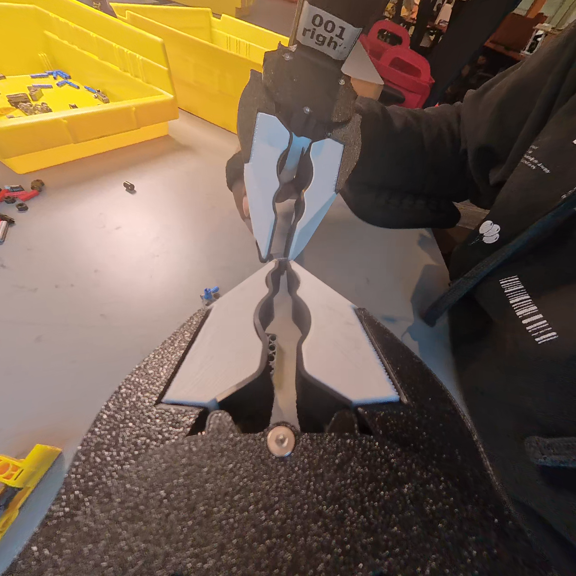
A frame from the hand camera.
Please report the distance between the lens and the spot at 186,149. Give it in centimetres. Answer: 34.6 cm
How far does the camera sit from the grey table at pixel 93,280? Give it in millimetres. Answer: 198 mm
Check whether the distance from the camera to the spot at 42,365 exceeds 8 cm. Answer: Yes
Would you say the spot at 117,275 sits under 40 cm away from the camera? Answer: Yes
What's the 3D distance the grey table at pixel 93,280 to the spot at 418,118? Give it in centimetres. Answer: 38.3 cm
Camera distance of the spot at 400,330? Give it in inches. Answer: 8.8 in
